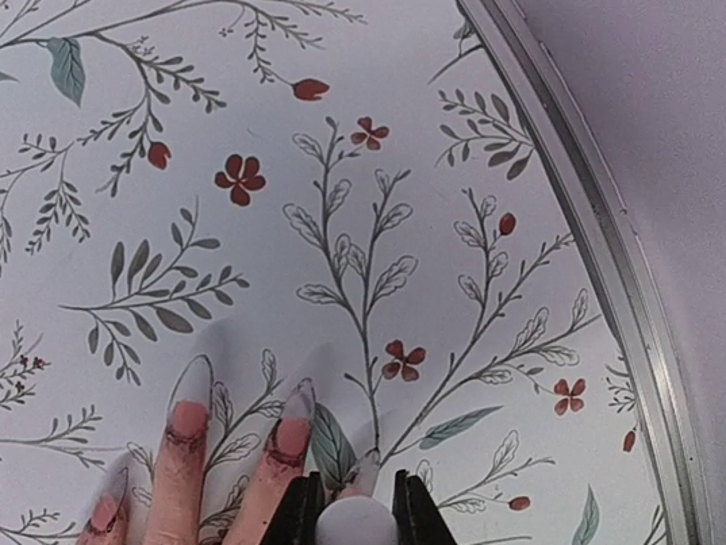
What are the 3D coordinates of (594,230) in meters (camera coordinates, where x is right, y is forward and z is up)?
(0.095, 0.173, 0.017)

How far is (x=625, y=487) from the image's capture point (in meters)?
0.148

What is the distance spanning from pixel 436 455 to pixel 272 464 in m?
0.054

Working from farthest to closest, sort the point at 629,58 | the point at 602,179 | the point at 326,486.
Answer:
the point at 602,179, the point at 629,58, the point at 326,486

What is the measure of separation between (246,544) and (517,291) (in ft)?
0.384

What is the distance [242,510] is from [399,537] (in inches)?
2.80

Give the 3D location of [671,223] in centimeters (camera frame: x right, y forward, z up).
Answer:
(14.5, 18.3, 2.2)

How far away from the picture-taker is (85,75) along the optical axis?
144 mm

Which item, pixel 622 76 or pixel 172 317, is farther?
pixel 622 76

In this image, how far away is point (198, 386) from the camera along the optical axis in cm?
12.5

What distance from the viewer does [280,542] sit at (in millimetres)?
65

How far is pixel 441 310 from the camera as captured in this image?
0.147 meters

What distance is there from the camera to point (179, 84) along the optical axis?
147mm

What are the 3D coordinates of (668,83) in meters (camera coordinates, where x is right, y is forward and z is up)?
(0.126, 0.149, 0.076)

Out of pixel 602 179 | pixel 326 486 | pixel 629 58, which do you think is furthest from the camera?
pixel 602 179

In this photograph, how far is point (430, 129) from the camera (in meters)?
0.153

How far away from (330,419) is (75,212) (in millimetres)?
113

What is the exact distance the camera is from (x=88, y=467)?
13.2cm

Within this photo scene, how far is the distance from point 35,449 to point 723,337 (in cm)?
29.6

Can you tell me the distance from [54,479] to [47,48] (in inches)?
6.71

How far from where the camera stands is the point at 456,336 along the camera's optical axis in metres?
0.147

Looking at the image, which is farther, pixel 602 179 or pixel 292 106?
pixel 602 179
